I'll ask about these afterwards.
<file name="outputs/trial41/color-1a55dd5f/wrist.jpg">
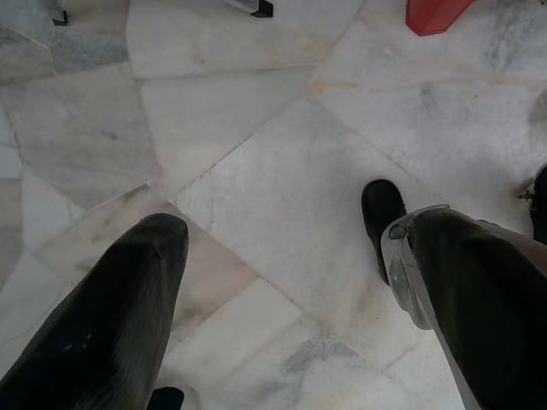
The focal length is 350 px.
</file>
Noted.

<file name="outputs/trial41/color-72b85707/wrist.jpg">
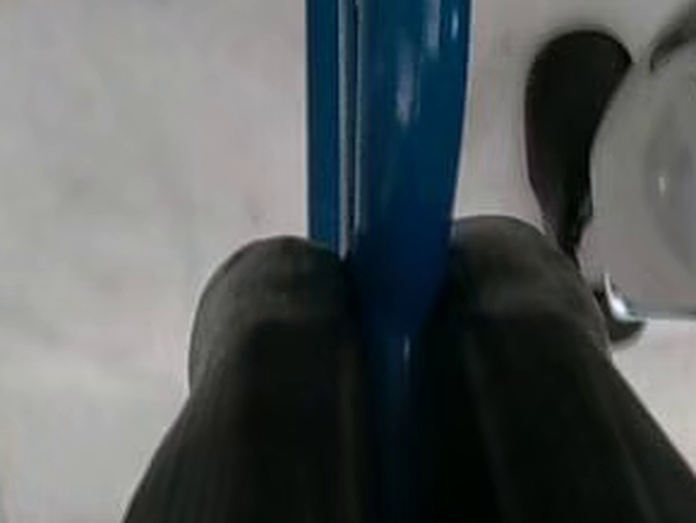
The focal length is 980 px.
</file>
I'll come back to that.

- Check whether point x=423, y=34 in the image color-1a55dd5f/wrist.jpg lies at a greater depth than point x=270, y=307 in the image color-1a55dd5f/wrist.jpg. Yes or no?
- no
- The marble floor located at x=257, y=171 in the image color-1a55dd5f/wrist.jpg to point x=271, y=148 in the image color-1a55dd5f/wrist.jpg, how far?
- About 50 mm, straight-line.
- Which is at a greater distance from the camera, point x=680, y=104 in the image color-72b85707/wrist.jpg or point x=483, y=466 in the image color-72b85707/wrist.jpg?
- Point x=680, y=104 in the image color-72b85707/wrist.jpg is the more distant one.
